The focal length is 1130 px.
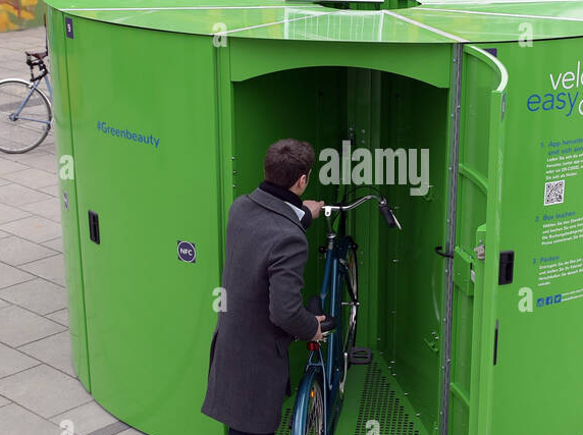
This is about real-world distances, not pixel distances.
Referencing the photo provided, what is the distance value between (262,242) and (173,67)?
1178 mm

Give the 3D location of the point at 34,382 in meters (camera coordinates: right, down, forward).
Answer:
(-1.52, 0.98, 6.82)

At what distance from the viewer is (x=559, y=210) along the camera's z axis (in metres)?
5.56

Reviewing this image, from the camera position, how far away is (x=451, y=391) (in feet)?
17.6

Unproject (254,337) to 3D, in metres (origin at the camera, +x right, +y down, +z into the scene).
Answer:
(-0.16, 0.51, 4.82)

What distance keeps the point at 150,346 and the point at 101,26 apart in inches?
65.6

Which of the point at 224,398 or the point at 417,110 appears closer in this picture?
the point at 224,398

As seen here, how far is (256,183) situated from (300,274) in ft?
3.36

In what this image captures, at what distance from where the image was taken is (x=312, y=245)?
6.16 meters

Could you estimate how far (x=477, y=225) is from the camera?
16.0 feet

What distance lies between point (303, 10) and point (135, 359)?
2.09 meters

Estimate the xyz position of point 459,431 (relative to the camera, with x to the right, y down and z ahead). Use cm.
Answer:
(78, 99, 518)

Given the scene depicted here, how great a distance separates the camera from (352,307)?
6009mm

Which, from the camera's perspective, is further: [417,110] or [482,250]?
[417,110]

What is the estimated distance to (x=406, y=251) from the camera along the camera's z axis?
621 cm

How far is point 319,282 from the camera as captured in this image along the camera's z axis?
246 inches

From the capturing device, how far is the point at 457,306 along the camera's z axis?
17.1 ft

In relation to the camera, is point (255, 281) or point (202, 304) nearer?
point (255, 281)

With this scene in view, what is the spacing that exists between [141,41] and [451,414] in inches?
91.8

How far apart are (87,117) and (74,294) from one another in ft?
3.68

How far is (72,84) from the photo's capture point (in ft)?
19.8
